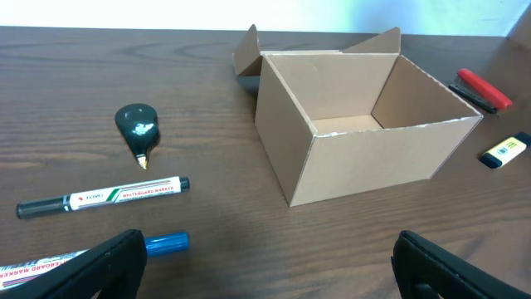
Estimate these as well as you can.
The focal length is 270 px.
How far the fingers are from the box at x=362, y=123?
The separation between the fingertips and the box at x=362, y=123 measures 34.3 cm.
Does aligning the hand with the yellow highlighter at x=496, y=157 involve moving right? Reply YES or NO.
YES
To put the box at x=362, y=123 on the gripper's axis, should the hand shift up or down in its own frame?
In the gripper's own frame, pointing straight at the box at x=362, y=123 requires the gripper to move down.
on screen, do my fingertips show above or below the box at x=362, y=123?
The fingertips appear below the box at x=362, y=123 in the shot.
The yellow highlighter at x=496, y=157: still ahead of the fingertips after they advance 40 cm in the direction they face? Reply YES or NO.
NO
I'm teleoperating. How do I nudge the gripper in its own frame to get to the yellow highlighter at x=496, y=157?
The TCP reaches the yellow highlighter at x=496, y=157 after a tool-frame translation of 30.9 cm to the right, 9.5 cm down and 24.8 cm forward.
